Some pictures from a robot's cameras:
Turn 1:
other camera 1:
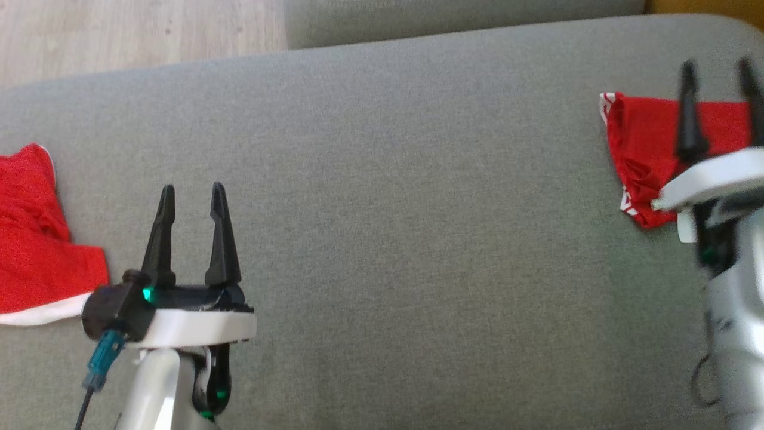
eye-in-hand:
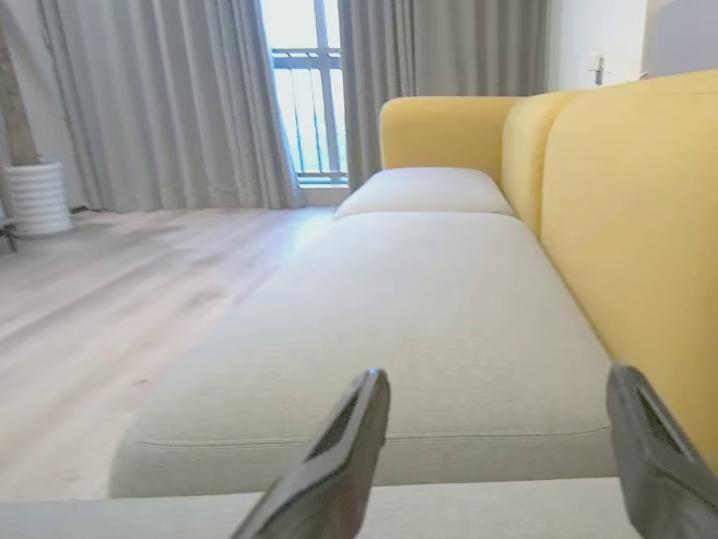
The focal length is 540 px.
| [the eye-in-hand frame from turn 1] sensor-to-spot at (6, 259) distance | 2.79 m |
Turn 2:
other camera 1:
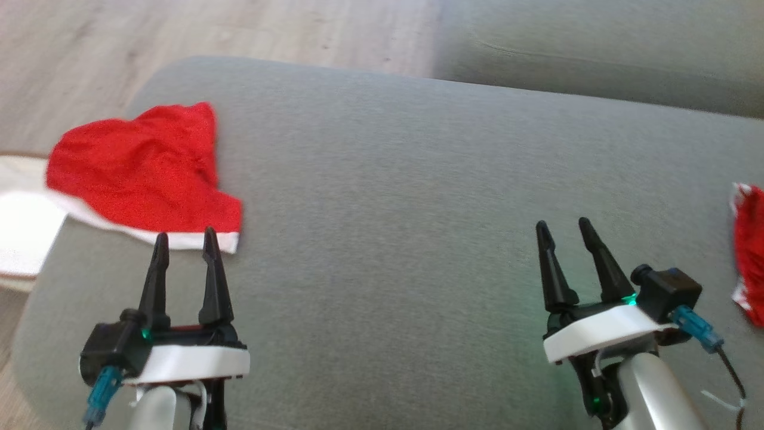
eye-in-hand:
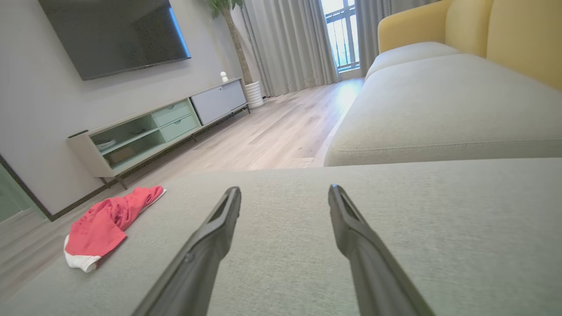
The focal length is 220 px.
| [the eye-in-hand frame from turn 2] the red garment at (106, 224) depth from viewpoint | 0.38 m |
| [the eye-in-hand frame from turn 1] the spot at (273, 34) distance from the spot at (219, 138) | 0.72 m |
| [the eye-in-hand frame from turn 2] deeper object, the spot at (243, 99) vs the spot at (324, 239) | the spot at (243, 99) |
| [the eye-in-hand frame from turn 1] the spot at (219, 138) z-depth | 3.75 m |
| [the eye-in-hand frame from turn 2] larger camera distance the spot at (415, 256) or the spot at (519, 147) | the spot at (519, 147) |
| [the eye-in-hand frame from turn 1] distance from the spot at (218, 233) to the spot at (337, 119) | 1.17 m |
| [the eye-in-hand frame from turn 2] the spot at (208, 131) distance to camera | 2.83 m |
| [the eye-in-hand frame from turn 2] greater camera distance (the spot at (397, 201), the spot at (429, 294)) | the spot at (397, 201) |
